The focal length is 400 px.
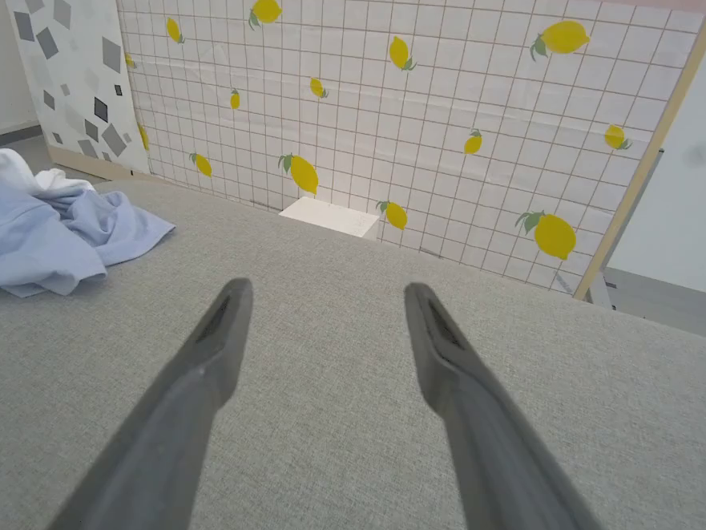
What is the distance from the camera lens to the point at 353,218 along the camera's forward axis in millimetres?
981

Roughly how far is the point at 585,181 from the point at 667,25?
269 mm

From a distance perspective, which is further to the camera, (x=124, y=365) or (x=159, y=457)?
(x=124, y=365)

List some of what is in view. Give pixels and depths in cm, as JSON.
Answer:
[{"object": "garment", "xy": [0, 233], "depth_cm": 31.1}]

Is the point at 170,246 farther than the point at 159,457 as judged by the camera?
Yes

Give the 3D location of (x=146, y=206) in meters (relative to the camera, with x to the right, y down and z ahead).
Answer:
(-0.262, -0.074, 0.478)

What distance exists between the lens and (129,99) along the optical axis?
1.115 m

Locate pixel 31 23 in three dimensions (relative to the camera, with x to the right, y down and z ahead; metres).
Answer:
(-1.014, -0.766, 1.110)

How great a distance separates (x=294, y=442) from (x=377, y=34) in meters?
0.800

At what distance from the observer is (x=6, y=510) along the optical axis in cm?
18.8

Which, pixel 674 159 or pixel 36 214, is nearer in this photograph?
pixel 36 214

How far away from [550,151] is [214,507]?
808 mm

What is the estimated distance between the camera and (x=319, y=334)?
311 mm

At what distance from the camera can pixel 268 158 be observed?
3.408 feet

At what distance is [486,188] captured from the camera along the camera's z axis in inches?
33.96

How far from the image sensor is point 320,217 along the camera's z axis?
0.961 m

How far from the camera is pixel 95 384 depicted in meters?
0.252

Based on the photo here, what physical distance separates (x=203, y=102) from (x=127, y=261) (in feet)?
2.686
